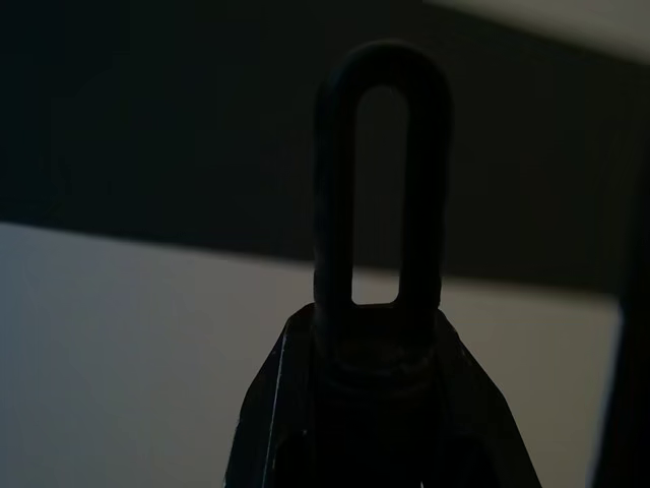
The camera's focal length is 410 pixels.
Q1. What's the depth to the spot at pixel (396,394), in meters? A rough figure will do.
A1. 0.07

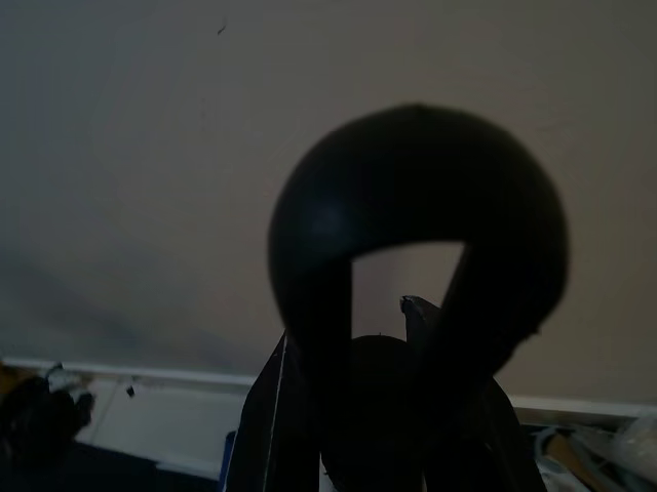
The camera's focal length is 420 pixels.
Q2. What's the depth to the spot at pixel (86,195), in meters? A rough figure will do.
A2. 0.38

